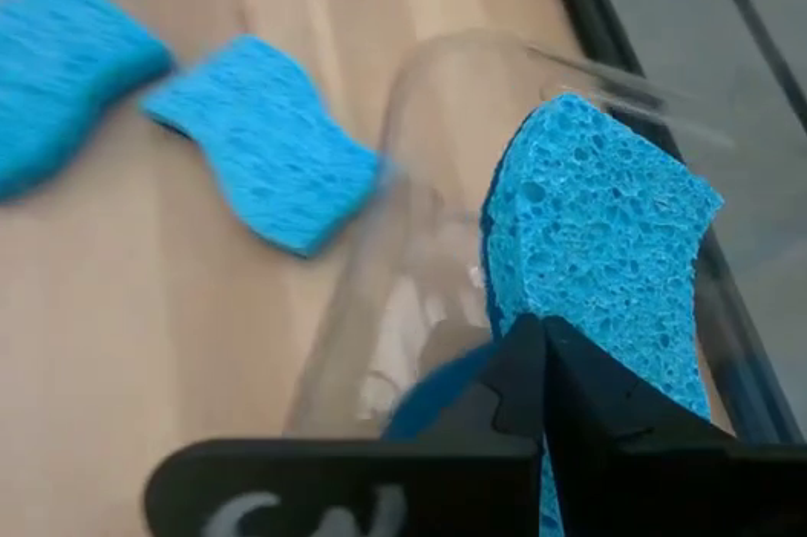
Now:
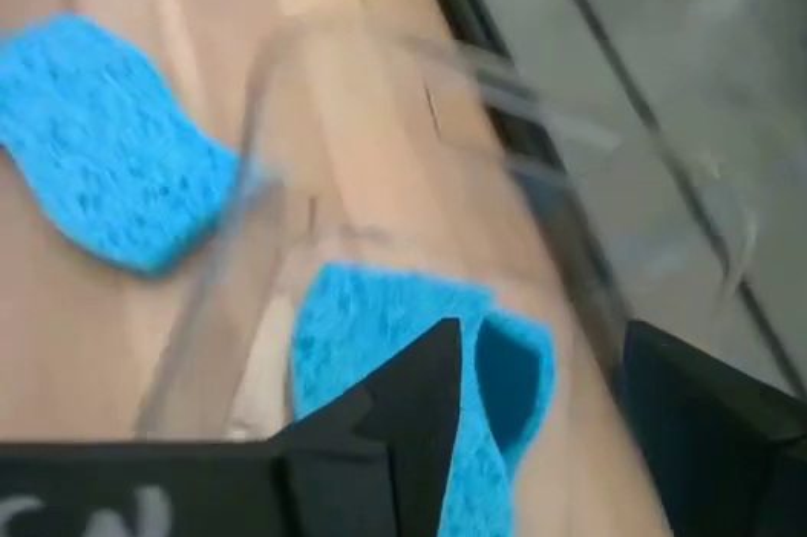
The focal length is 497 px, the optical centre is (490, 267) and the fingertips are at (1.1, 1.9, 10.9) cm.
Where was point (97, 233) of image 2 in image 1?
[264, 220]
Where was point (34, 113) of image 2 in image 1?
[220, 121]
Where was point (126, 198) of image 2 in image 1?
[286, 190]
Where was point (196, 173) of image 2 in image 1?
[340, 169]
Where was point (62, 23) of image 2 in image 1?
[240, 44]
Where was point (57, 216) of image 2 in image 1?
[237, 206]
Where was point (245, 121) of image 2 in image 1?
[384, 125]
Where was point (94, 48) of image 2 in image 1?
[263, 63]
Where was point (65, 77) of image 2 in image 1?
[242, 90]
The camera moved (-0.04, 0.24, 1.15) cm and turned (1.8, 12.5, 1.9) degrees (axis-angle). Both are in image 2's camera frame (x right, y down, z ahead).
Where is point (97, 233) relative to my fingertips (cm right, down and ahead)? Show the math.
Match in image 1: (264, 220)
Lens distortion: small, but the shift is too small to rely on once the turn is undone
Estimated depth ≈ 17.8 cm
Right of the camera ≈ -14.3 cm
Down from the camera ≈ -1.3 cm
Offset = (right, down, depth) − fingertips = (-14.3, -1.3, 17.8) − (1.1, 1.9, 10.9) = (-15.4, -3.2, 6.9) cm
Between the fingers? no
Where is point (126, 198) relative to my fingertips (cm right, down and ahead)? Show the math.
Match in image 1: (286, 190)
Lens distortion: small, but the shift is too small to rely on once the turn is undone
Estimated depth ≈ 18.6 cm
Right of the camera ≈ -13.8 cm
Down from the camera ≈ -2.6 cm
Offset = (right, down, depth) − fingertips = (-13.8, -2.6, 18.6) − (1.1, 1.9, 10.9) = (-14.9, -4.5, 7.7) cm
Between the fingers? no
